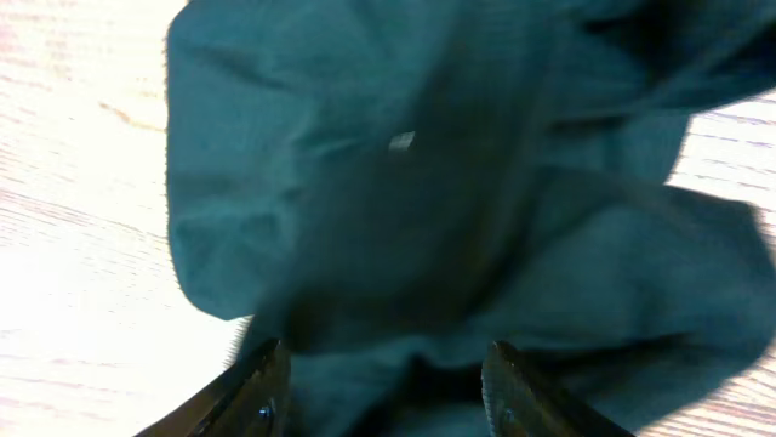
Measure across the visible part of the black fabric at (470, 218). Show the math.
Real size ≈ 26.2 cm
Endpoints: (170, 218), (752, 218)
Size in pixels = 752 − 170 = 582 px
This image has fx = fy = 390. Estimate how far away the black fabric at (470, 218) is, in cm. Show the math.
Depth = focal length × real size ÷ size in pixels = 390 × 26.2 ÷ 582 = 17.6 cm
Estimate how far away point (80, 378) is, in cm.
25.5
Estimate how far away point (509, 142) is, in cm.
17.6
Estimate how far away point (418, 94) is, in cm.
16.4
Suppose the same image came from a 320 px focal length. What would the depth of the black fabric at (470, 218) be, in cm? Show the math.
Depth = focal length × real size ÷ size in pixels = 320 × 26.2 ÷ 582 = 14.4 cm
